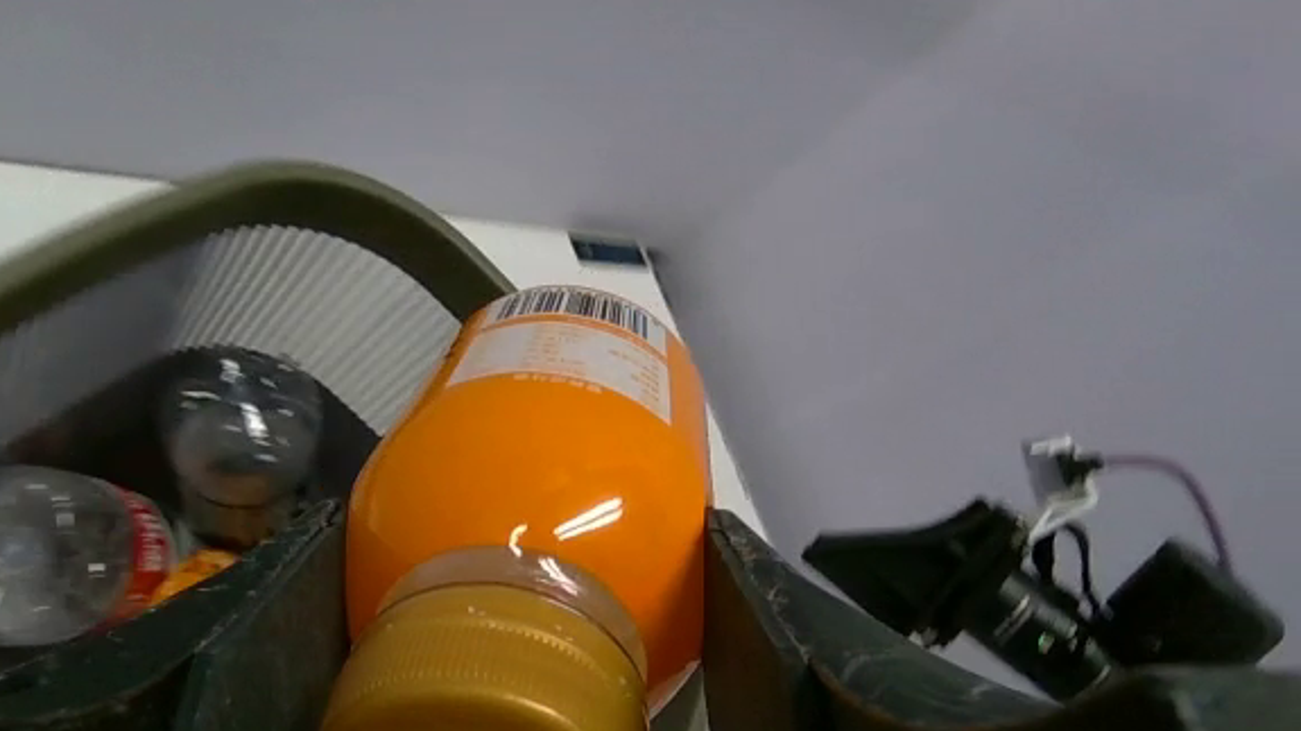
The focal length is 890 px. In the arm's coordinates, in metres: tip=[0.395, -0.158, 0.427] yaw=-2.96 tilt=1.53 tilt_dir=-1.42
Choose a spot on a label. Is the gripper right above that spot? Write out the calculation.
Label: pixel (564, 351)
Spot straight below the gripper: (528, 527)
Error right in the picture ~ -0.006 m, ignoring height (the point only appears right of the landing spot because of the viewpoint)
Error up in the picture ~ 0.022 m
Picture right, in the arm's axes = (cos(yaw), sin(yaw)) = (cos(-2.96), sin(-2.96)) = (-0.984, -0.181)
Picture up, in the arm's axes = (-sin(yaw), cos(yaw)) = (0.181, -0.984)
Move = error right * picture right + error up * picture up = -0.006 * (-0.984, -0.181) + 0.022 * (0.181, -0.984) = (0.010, -0.021) m
Goal = tip + move = (0.395, -0.158) + (0.010, -0.021) = (0.405, -0.179) m
Distance to move = sqrt(0.010**2 + (-0.021)**2) = 0.023 m
Lined up (within 0.02 m)? 0.023 >= 0.02, so no
